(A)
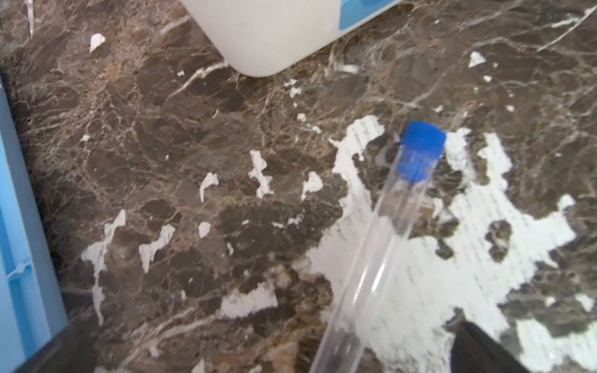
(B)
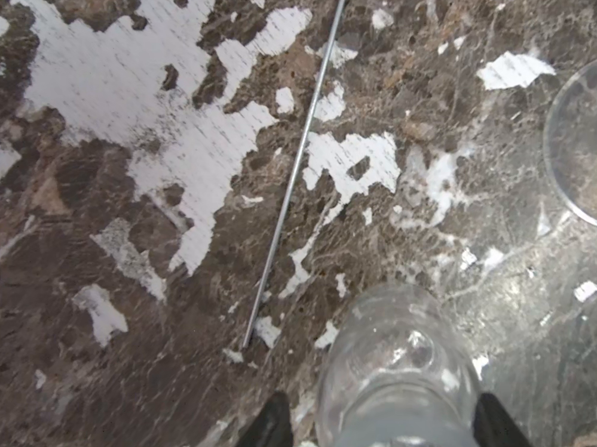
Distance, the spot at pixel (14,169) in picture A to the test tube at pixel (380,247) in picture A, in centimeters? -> My estimate is 16.9 centimeters.
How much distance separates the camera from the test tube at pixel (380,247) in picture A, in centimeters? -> The camera is 15.2 centimeters from the test tube at pixel (380,247) in picture A.
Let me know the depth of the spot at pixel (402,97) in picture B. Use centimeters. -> 14.5 centimeters, roughly.
